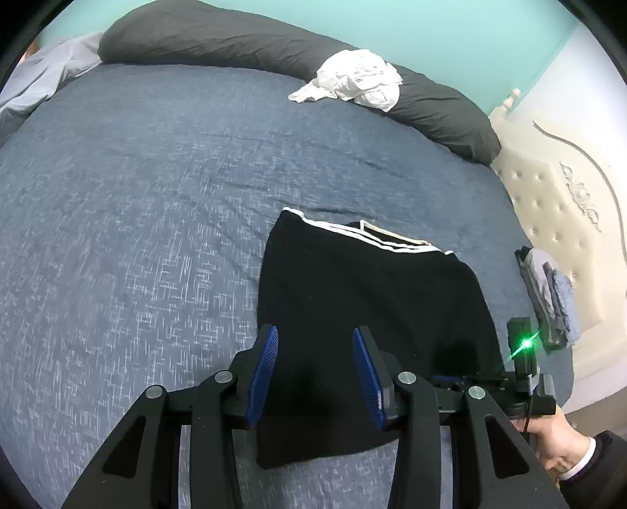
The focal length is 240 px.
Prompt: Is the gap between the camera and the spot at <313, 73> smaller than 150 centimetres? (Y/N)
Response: Y.

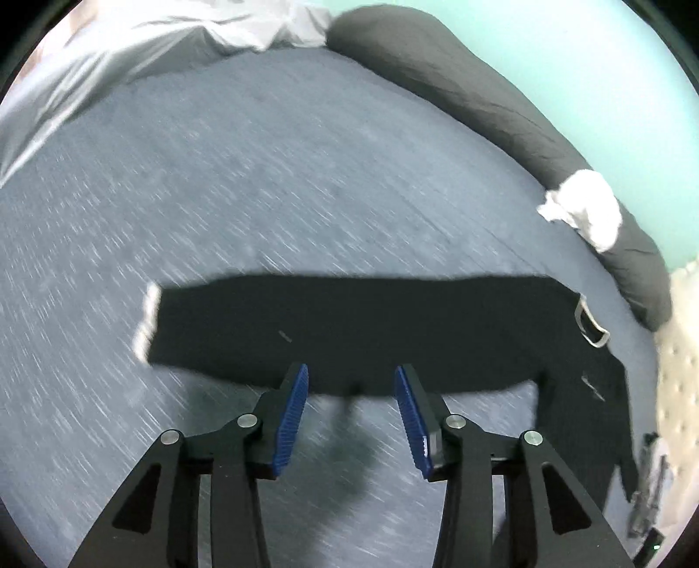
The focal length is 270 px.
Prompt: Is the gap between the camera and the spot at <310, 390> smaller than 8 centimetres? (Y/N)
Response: N.

